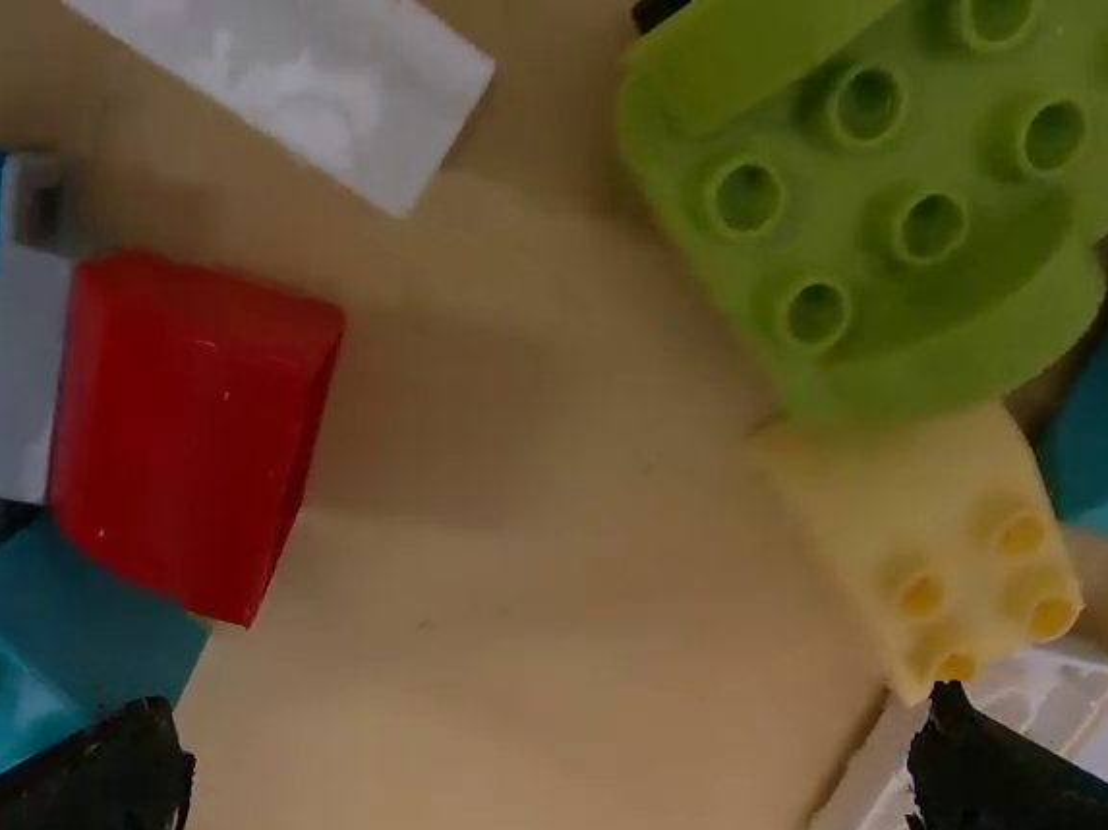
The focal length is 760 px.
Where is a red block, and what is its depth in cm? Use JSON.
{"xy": [198, 428], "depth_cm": 8.1}
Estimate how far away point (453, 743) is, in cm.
13.7
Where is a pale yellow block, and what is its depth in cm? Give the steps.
Pixel: (940, 533)
Opposite edges: (830, 570), (1036, 469)
Size in pixels = √((1036 - 830)² + (570 - 469)²) = 229 px
Actual size ≈ 3.2 cm
Distance from the camera = focal length · actual size / size in pixels = 760 · 3.2 / 229 = 10.6 cm
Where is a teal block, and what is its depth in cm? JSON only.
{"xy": [62, 641], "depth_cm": 9.3}
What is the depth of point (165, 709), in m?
0.091
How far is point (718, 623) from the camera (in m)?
0.134
